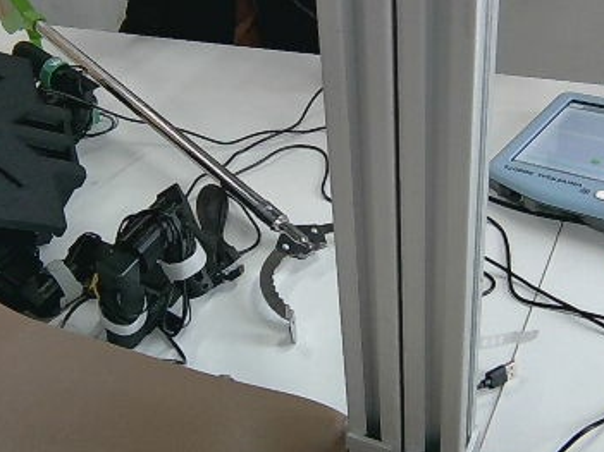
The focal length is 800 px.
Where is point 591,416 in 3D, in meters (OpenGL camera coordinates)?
(0.212, -0.140, -0.588)

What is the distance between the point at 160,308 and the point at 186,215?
3.28 inches

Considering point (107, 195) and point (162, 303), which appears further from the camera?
point (107, 195)

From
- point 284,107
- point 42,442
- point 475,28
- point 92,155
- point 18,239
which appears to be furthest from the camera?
point 284,107

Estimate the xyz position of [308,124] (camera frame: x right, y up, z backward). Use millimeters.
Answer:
(9, 128, -1002)

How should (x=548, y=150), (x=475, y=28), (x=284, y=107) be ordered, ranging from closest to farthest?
1. (x=475, y=28)
2. (x=548, y=150)
3. (x=284, y=107)

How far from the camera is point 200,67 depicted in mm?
1172

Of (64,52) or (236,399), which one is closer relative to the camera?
(236,399)

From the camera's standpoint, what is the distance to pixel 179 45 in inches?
49.40

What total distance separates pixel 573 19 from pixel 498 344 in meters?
1.78

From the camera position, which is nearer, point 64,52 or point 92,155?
point 92,155

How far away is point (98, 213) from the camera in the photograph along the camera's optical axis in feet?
2.84

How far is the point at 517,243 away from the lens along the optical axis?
764 millimetres

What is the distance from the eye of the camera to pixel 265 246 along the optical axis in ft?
2.60

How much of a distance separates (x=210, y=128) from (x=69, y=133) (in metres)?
0.24

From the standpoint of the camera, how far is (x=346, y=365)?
401 mm

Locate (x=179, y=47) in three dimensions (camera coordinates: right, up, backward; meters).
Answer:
(-0.192, 0.282, -1.248)

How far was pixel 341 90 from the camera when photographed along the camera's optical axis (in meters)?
0.31

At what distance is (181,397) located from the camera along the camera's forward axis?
1.620ft

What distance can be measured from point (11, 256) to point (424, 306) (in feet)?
1.52

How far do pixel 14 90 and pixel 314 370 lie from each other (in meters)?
0.43

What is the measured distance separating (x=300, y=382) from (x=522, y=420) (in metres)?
0.17

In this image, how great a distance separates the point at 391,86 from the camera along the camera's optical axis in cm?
30.0
